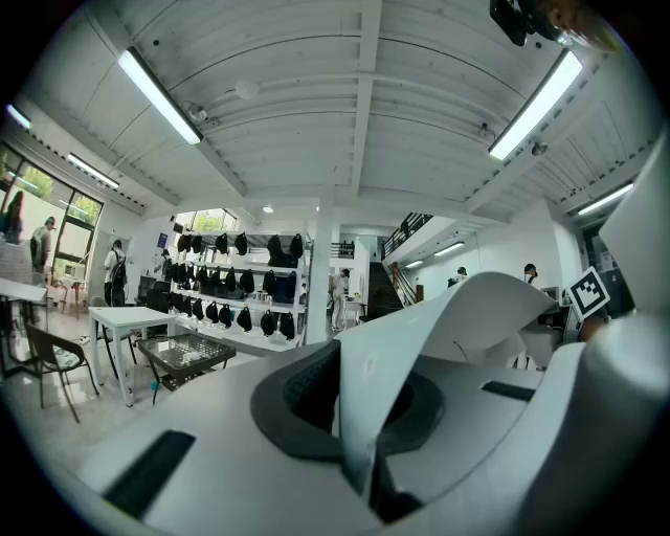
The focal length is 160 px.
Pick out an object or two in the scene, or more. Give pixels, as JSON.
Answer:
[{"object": "cloth", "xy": [420, 335]}]

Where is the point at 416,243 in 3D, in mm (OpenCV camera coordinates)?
(2340, -664, 4397)

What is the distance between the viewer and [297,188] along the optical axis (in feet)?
7.70

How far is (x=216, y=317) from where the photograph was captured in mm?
1504

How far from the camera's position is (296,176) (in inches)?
85.49

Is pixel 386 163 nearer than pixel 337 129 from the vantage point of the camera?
No

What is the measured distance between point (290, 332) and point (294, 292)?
40.2 centimetres

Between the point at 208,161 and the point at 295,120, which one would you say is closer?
the point at 295,120

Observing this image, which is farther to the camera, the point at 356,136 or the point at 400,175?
the point at 400,175

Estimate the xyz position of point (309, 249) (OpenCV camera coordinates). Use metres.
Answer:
(-0.415, -0.240, 2.329)

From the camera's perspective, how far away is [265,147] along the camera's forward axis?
1599mm

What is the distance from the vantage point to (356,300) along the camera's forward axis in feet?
13.74

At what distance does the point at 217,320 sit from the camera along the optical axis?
1519 millimetres

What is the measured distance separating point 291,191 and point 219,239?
1.32 m

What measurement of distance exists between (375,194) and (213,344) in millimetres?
2771

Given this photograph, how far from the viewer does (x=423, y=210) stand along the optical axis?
93.21 inches

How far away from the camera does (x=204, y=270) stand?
1626mm

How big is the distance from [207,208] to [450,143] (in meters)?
4.00
